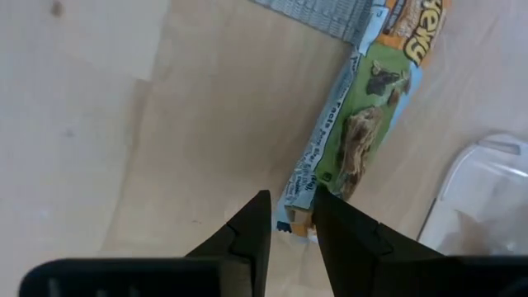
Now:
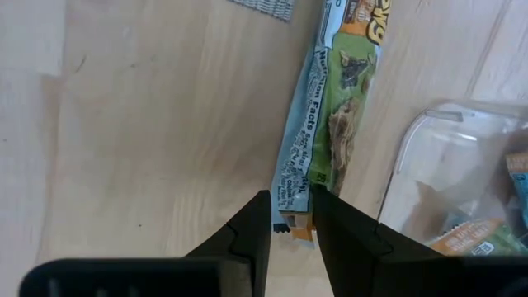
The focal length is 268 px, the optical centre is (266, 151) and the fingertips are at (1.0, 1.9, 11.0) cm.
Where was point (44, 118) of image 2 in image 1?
[130, 117]
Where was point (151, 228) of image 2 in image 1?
[204, 225]
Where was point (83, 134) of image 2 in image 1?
[159, 135]
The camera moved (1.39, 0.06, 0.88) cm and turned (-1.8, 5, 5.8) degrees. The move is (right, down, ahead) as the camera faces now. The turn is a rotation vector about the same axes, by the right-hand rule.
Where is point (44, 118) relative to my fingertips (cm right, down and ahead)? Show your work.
Match in image 1: (130, 117)
Lens distortion: small
Without the rotation = (130, 117) rotated by (1.8, -5, -5.8) degrees = (95, 122)
Parallax in x = 95 − 44 = 51 px
Pixels from centre = 95 − 266 = -171 px
Depth = (focal length × move right − pixels from centre × move ahead) / parallax = (268 × 1.39 − (-171) × 0.88) / 51 = (372.52 − (-150.48)) / 51 = 523 / 51 = 10.3 cm
Right of the camera ≈ -8.7 cm
Down from the camera ≈ -1.3 cm
From the fingertips = (right, down, depth) − fingertips = (-8.7, -1.3, 10.3) − (1.0, 1.9, 11.0) = (-9.7, -3.2, -0.7) cm
Would the fingertips close on that exact spot? no
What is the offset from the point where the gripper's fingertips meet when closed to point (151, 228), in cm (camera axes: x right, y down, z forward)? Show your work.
Match in image 1: (204, 225)
Lens distortion: small
Without the rotation = (204, 225) rotated by (1.8, -5, -5.8) degrees = (187, 225)
Parallax in x = 187 − 151 = 36 px
Pixels from centre = 187 − 266 = -79 px
Depth = (focal length × move right − pixels from centre × move ahead) / parallax = (268 × 1.39 − (-79) × 0.88) / 36 = (372.52 − (-69.52)) / 36 = 442.04 / 36 = 12.3 cm
Right of the camera = (x − centre x) × depth / focal length = (151 − 266) × 12.3 / 268 = -5.3 cm
Down from the camera = (y − centre y) × depth / focal length = (228 − 151) × 12.3 / 268 = 3.5 cm
From the fingertips = (right, down, depth) − fingertips = (-5.3, 3.5, 12.3) − (1.0, 1.9, 11.0) = (-6.3, 1.6, 1.3) cm
Would the fingertips close on that exact spot? no
